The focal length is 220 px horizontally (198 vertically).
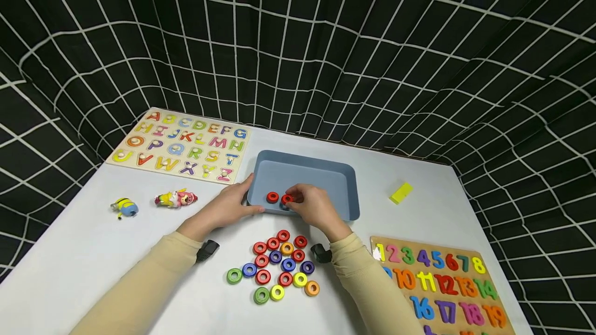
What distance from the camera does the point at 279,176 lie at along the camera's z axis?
58.9 cm

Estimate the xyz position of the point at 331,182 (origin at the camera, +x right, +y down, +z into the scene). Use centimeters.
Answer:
(10.5, 4.7, 60.3)

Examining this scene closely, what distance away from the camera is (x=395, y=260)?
19.82 inches

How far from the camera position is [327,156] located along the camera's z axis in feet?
2.132

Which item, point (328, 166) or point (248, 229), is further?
point (328, 166)

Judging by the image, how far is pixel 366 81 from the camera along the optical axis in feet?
1.731

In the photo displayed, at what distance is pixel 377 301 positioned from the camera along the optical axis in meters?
0.342

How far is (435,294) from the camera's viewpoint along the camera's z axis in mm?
473

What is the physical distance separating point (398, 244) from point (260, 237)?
327 mm

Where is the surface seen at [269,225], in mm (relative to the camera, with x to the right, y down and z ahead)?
(-54, 148, 504)

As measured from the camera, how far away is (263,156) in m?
0.601

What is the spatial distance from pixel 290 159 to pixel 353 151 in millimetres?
219

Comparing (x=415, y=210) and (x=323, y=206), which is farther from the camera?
(x=415, y=210)

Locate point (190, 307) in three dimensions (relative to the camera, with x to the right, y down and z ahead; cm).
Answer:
(-18.5, 28.2, 40.1)

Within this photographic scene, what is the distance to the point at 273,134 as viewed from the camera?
2.218ft

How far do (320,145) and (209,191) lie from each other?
1.159 feet

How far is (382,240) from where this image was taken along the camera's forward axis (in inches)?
20.65

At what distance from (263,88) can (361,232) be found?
475 mm

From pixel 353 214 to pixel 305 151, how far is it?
0.233 metres

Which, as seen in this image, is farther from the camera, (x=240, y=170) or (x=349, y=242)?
(x=240, y=170)

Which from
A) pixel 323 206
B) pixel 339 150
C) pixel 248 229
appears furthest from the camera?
pixel 339 150

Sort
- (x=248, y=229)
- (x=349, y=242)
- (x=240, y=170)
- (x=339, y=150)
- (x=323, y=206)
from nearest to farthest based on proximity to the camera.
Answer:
(x=349, y=242) < (x=323, y=206) < (x=248, y=229) < (x=240, y=170) < (x=339, y=150)

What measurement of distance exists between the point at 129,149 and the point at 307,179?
1.476 feet
